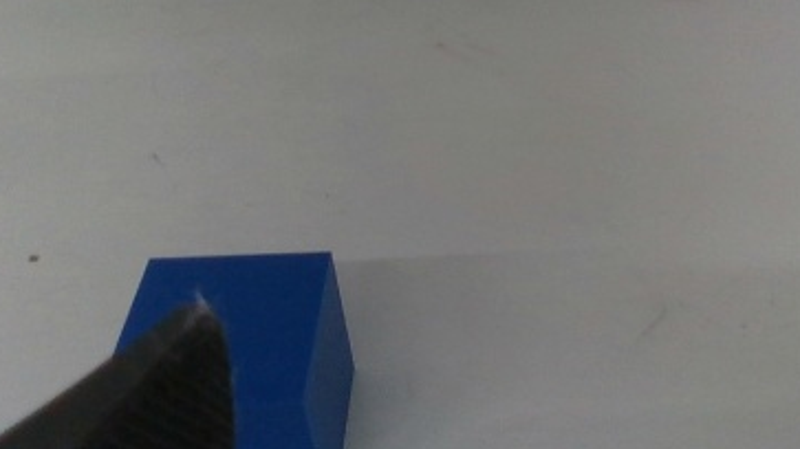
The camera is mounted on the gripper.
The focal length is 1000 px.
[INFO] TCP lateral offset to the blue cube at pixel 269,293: 64 millimetres to the left
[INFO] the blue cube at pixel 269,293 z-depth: 270 millimetres
